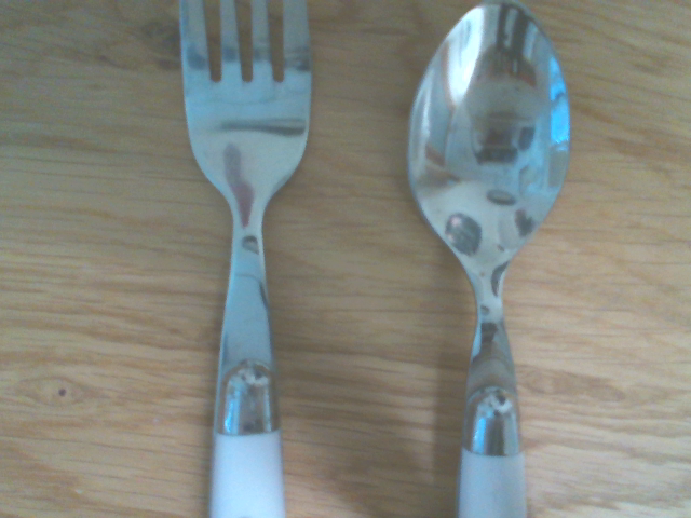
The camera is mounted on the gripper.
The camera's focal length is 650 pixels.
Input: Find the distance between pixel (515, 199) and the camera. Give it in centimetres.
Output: approximately 13.6 cm
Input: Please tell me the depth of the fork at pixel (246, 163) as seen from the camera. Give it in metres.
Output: approximately 0.140 m
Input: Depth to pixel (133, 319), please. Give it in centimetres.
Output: approximately 14.4 cm
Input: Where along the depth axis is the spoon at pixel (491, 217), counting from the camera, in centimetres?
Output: approximately 13.7 cm
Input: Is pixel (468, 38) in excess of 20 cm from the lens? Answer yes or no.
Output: no
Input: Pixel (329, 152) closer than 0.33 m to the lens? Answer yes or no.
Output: yes
